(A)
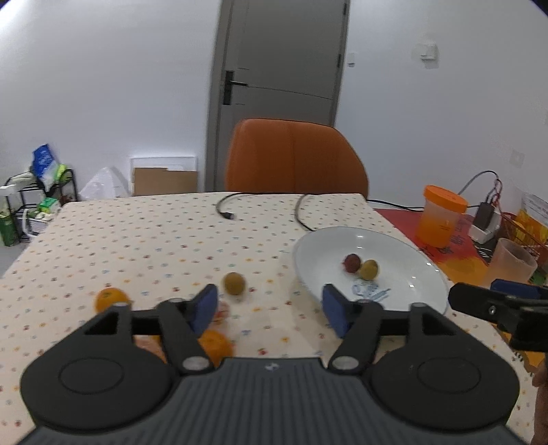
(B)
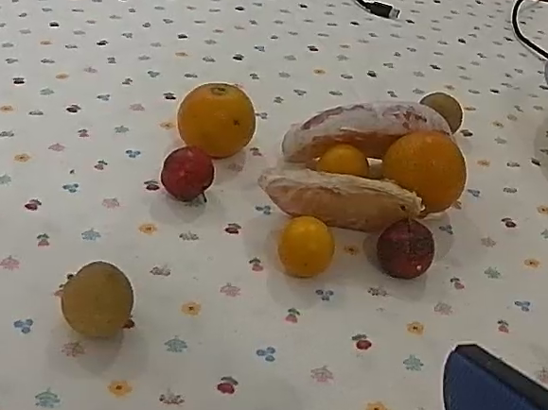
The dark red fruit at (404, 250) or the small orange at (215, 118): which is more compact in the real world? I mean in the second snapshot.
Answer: The dark red fruit.
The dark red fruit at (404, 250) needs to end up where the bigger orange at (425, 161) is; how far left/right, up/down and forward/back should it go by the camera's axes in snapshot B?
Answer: 0.016 meters to the right, 0.038 meters up, 0.023 meters forward.
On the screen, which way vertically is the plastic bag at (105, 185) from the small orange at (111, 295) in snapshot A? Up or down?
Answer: Up.
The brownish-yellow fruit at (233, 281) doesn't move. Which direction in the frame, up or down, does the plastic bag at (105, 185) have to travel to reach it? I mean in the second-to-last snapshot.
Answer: Down.
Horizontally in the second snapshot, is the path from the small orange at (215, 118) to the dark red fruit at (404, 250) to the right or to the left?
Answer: Right.
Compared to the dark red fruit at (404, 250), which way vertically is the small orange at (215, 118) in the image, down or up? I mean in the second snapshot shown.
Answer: Up.
